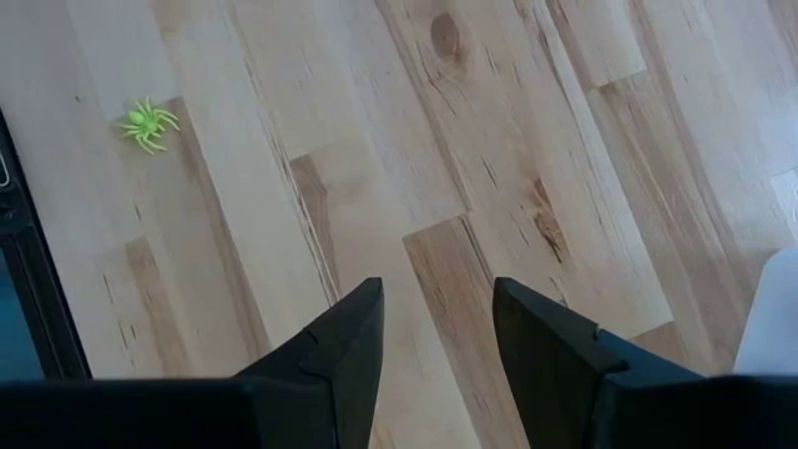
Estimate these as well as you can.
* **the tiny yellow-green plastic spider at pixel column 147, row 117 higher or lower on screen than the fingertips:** higher
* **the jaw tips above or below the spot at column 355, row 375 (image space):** above
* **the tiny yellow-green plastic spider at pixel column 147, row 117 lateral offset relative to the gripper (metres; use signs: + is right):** -0.159
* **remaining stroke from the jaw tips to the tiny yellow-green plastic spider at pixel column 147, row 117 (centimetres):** 13.7
